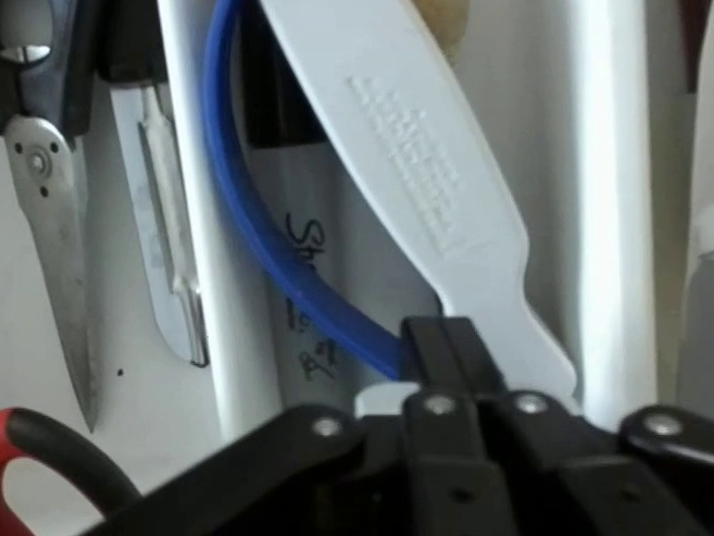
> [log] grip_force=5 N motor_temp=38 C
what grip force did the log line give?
5 N
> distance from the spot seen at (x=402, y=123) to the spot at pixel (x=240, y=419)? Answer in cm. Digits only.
8.3
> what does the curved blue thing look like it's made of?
it looks like it's made of plastic.
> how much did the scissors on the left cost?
can't tell from the photo
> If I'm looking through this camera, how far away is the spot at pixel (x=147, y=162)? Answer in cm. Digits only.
21.5
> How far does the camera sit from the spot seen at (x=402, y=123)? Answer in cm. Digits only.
18.0
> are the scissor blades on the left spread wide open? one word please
no
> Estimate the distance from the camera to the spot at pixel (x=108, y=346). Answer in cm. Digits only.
23.5
